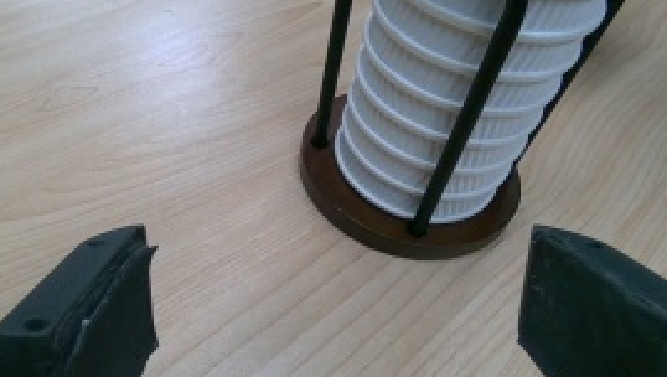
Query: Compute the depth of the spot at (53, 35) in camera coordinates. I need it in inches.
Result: 12in
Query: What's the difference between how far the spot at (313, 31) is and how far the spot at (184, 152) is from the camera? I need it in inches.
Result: 4in
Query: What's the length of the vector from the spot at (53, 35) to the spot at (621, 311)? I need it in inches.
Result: 13in
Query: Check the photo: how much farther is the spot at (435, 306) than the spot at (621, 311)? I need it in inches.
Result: 6in
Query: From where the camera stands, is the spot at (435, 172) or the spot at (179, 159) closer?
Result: The spot at (435, 172)
